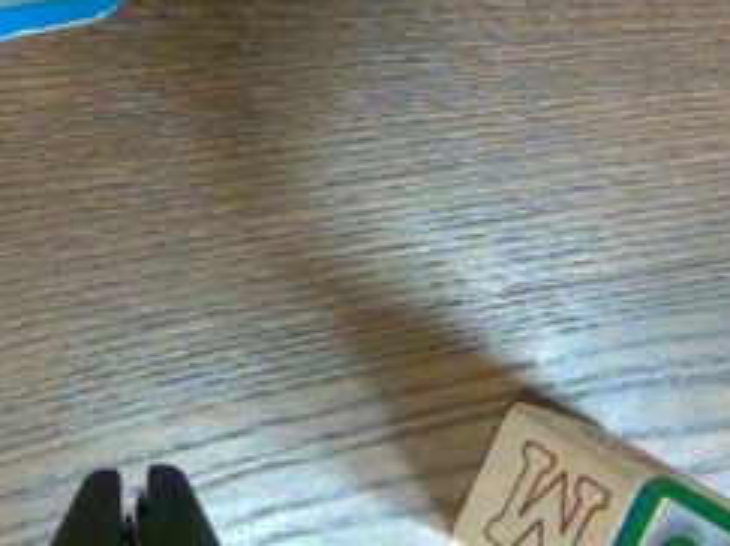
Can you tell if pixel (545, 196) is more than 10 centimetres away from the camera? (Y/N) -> Y
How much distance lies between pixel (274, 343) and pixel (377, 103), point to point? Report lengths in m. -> Looks like 0.043 metres.
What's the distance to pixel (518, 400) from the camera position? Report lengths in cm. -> Estimated at 20.1 centimetres.
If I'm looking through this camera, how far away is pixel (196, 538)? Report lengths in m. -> About 0.080 metres.
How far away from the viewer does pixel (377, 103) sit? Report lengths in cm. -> About 16.4 centimetres from the camera.
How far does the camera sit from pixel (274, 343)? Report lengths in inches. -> 6.6 inches or so.
